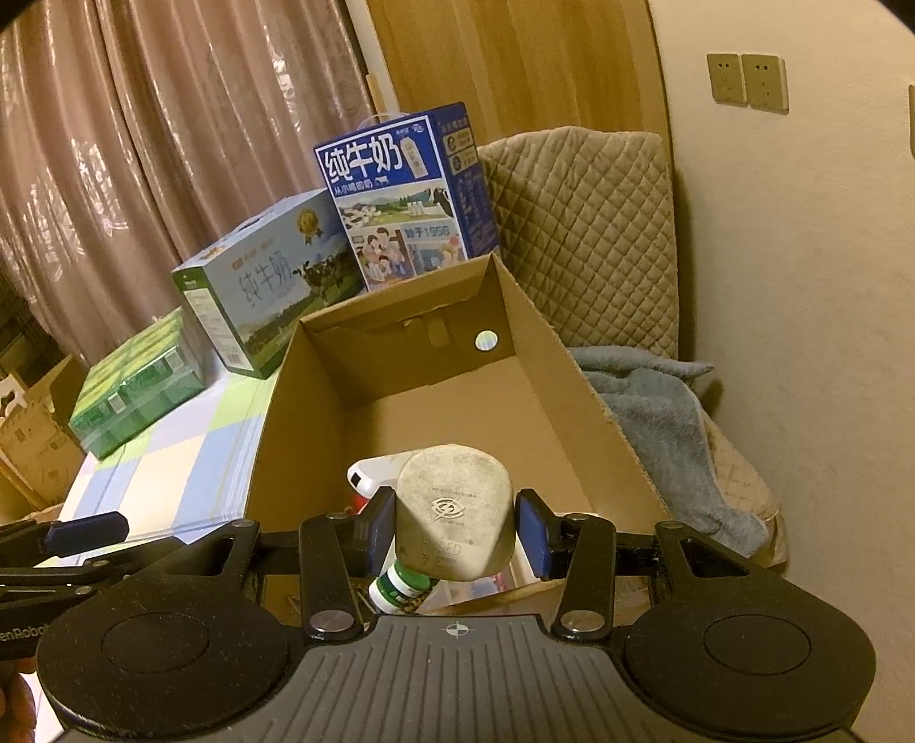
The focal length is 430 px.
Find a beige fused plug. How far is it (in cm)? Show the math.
Position in the image: (456, 499)
Endpoints: (455, 444), (455, 580)
Apparent span = 580 − 444 = 136 px
Real span ≈ 4.5 cm
Depth = focal length × real span / apparent span = 430 × 4.5 / 136 = 14.2 cm
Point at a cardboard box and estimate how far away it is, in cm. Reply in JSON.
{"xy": [405, 182], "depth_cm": 53.5}
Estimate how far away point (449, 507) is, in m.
0.131
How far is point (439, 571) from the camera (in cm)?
12.6
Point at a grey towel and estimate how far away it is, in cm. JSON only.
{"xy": [643, 388], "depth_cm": 70.9}
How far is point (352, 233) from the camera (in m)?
0.649
